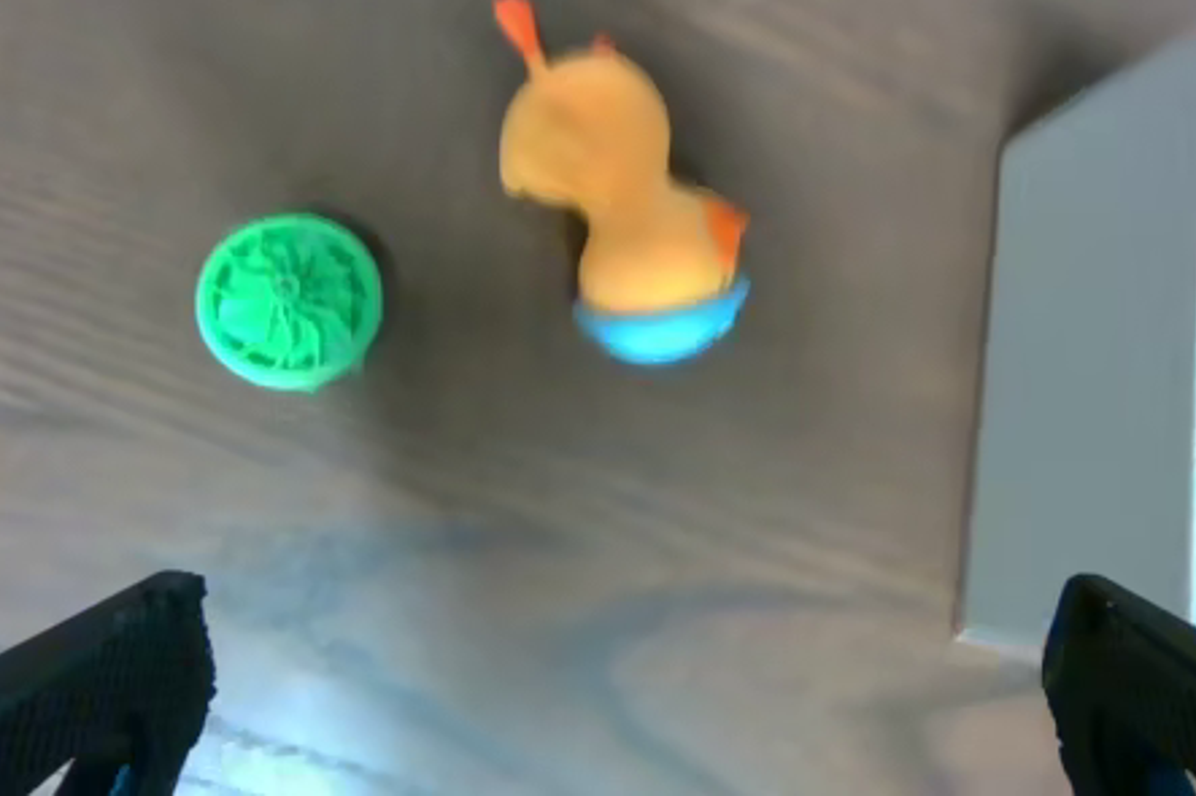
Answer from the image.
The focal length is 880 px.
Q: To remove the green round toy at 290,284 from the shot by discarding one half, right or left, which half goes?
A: left
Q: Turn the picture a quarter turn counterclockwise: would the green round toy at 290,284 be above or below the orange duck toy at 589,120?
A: below
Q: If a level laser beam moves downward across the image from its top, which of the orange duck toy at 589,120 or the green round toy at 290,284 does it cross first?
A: the orange duck toy
